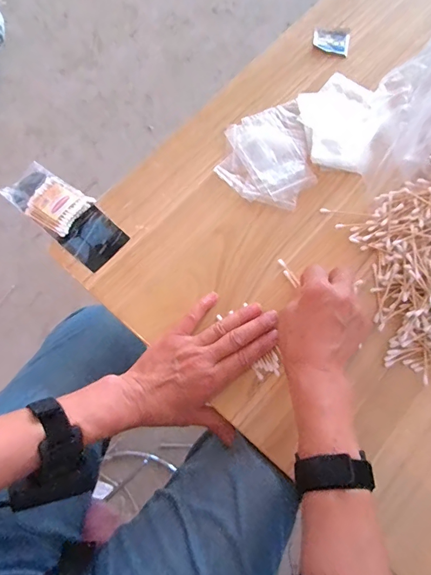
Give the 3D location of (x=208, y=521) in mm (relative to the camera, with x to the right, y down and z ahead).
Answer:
(-7, 225, 380)

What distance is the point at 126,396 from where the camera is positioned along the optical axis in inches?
14.96

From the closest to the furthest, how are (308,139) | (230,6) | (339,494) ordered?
(339,494) < (308,139) < (230,6)

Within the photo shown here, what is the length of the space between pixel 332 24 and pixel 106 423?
0.615 metres

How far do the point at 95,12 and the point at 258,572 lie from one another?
1566 millimetres

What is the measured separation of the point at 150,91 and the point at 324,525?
122.5 cm

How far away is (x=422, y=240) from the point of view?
45.9 centimetres

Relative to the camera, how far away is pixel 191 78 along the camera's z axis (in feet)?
4.205

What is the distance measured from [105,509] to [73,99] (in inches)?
44.15

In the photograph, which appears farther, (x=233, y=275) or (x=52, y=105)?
(x=52, y=105)

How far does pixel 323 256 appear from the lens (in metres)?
0.474

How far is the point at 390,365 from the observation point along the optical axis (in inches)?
16.96

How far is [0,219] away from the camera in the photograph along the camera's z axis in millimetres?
1066

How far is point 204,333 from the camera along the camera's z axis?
1.386 feet

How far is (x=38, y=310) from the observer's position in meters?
0.973

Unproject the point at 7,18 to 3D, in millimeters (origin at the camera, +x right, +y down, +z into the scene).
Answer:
(-669, -866, 1273)

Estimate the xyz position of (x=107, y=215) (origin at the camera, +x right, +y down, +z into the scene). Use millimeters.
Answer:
(-132, -88, 481)

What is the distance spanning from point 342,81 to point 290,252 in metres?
0.265

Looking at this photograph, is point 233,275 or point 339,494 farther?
point 233,275

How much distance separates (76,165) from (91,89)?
0.847 ft

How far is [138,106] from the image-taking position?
1189 mm

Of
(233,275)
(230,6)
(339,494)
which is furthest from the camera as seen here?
(230,6)
